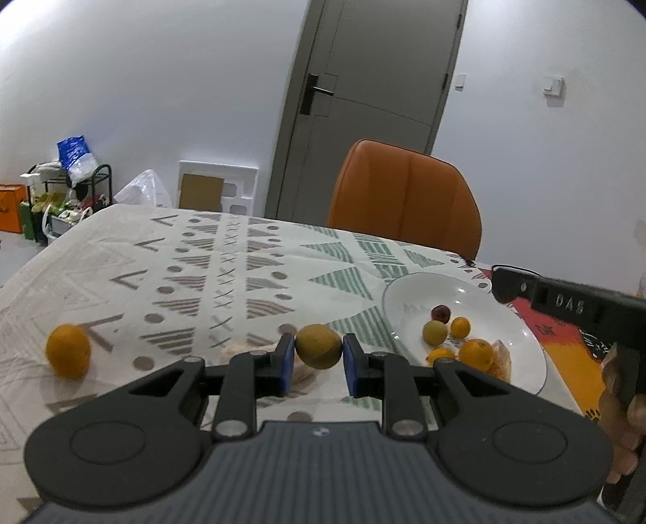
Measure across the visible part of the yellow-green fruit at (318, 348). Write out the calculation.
Real size ≈ 2.3 cm
Edges: (318, 324), (318, 369)
Size in pixels = 369 − 324 = 45 px
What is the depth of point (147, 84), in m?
1.24
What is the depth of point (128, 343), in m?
0.21
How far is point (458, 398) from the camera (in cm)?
6.8
